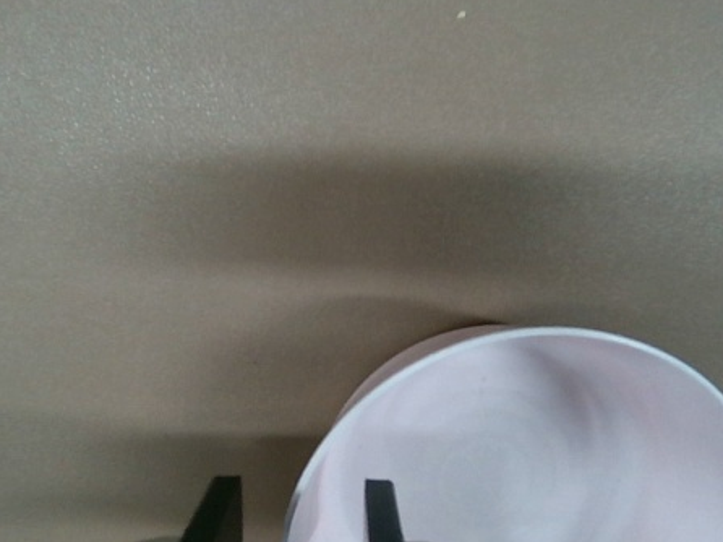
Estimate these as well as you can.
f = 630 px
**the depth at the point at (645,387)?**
approximately 16.7 centimeters

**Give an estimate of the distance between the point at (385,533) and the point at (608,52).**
approximately 13.6 centimeters

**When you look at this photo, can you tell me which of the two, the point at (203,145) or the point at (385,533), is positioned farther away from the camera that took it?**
the point at (203,145)

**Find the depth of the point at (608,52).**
approximately 17.3 centimeters

